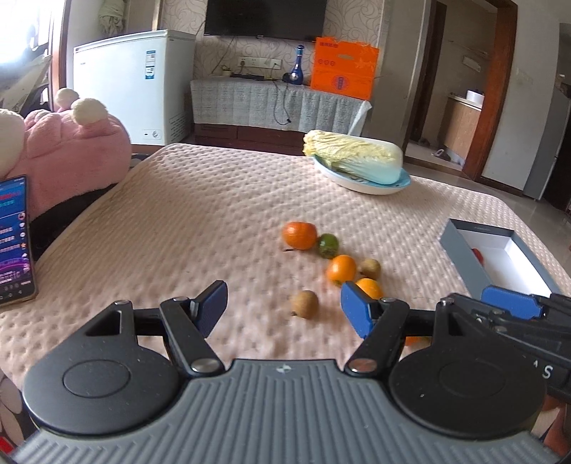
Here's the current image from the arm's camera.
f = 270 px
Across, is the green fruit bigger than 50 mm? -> No
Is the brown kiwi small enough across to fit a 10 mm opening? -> No
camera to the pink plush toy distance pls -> 267 mm
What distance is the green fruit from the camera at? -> 298 mm
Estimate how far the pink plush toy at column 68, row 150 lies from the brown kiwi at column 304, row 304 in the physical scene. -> 362 mm
